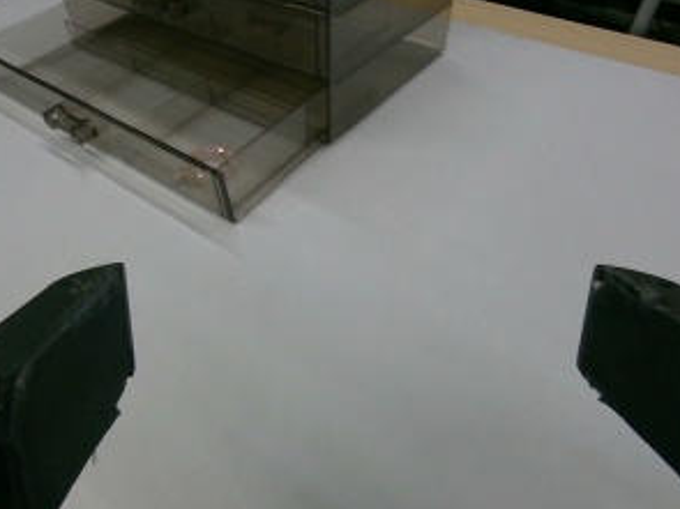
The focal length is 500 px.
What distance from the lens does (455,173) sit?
0.254m

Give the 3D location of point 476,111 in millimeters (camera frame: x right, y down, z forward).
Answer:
(78, -82, 292)

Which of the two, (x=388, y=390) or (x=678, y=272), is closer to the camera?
(x=388, y=390)

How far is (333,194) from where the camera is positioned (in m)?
0.244

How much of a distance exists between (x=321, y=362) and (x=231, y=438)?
4.1cm

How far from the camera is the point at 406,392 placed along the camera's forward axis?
0.575ft

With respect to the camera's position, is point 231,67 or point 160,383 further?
point 231,67

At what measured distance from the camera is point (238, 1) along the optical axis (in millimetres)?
242

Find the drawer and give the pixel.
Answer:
(134, 125)

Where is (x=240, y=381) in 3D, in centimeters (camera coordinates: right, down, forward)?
(-3.5, 4.5, 17.7)

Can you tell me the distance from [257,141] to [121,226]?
0.075 metres

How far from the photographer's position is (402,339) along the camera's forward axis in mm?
189

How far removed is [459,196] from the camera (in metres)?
0.243

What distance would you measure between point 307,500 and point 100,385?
9.8 cm

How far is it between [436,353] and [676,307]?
4.45 inches

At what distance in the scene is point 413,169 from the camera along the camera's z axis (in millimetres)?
257

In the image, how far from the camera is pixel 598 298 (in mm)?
89

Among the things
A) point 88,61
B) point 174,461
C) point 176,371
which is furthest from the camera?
point 88,61
